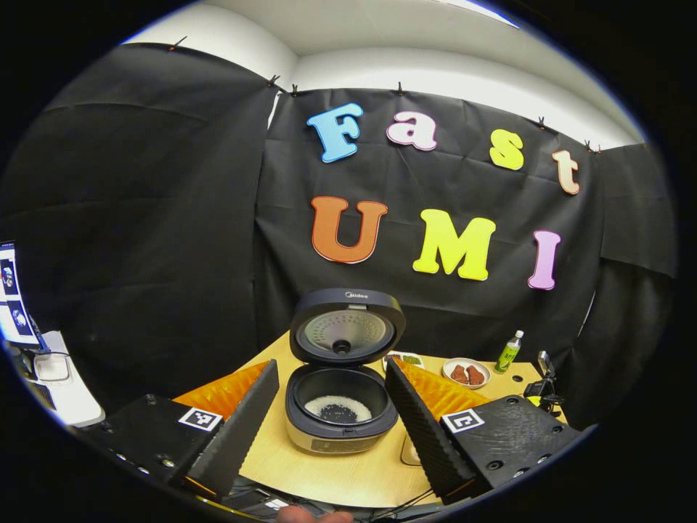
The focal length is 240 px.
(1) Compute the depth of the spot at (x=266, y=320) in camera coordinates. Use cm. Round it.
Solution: Looks like 102 centimetres.
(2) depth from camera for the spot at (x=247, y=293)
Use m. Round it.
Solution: Depth: 0.98 metres.
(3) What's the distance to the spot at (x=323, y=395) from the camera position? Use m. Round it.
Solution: Close to 0.47 metres.
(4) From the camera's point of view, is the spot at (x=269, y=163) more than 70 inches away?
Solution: No.
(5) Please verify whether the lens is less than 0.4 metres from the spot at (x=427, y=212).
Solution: No.
